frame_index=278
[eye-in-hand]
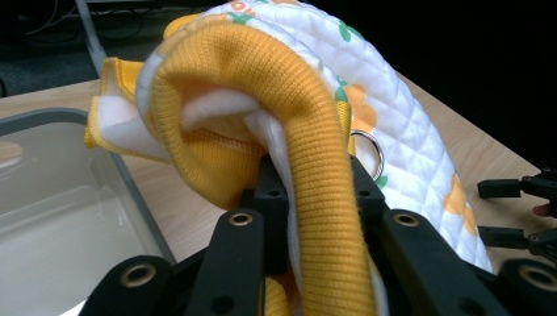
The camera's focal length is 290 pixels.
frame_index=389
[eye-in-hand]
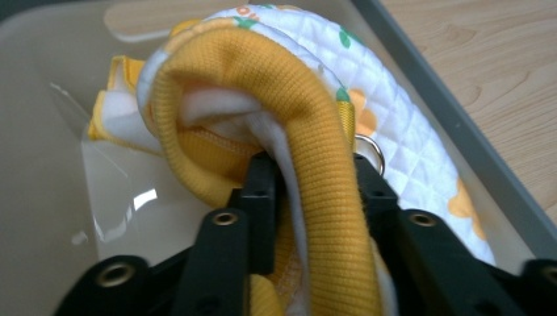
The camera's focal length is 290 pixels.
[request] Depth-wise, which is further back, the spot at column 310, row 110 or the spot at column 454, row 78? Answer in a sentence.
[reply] Checking the spot at column 310, row 110 against the spot at column 454, row 78, the farther from the camera turns out to be the spot at column 454, row 78.
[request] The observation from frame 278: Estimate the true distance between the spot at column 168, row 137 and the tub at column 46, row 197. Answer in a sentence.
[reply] The spot at column 168, row 137 and the tub at column 46, row 197 are 231 mm apart.
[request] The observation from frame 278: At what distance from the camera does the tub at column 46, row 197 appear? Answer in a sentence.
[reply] The tub at column 46, row 197 lies at roughly 245 mm from the camera.
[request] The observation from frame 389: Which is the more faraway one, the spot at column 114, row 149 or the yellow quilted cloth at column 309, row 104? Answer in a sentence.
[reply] Depth comparison of the spot at column 114, row 149 and the yellow quilted cloth at column 309, row 104: the farther is the spot at column 114, row 149.
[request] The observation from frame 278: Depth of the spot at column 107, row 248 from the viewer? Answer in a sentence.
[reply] Along the camera's viewing axis, the spot at column 107, row 248 is 232 mm out.
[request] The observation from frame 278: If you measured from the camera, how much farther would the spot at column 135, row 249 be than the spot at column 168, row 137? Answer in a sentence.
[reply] The spot at column 135, row 249 is farther from the camera than the spot at column 168, row 137 by 146 mm.
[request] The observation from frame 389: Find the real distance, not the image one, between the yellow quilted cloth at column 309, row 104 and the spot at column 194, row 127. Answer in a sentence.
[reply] As the crow flies, the yellow quilted cloth at column 309, row 104 to the spot at column 194, row 127 is 42 mm.
